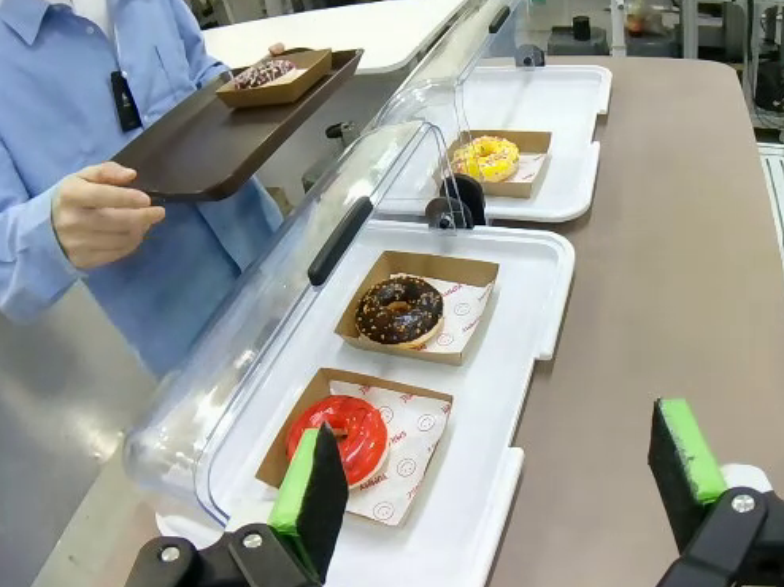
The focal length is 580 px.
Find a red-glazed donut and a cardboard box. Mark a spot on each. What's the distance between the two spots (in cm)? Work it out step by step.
Red-glazed donut: at (354, 419), depth ≈ 48.7 cm
Cardboard box: at (461, 272), depth ≈ 63.5 cm
Offset across the image ≈ 15.9 cm
Depth offset = 63.5 − 48.7 = 14.8 cm
Straight-line distance = √(offset across the image² + depth offset²) = √(15.9² + 14.8²) = 21.7 cm
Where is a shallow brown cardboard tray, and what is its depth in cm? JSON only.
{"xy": [311, 392], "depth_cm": 53.0}
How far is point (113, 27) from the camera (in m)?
0.572
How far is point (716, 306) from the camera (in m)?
0.560
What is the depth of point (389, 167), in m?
0.506
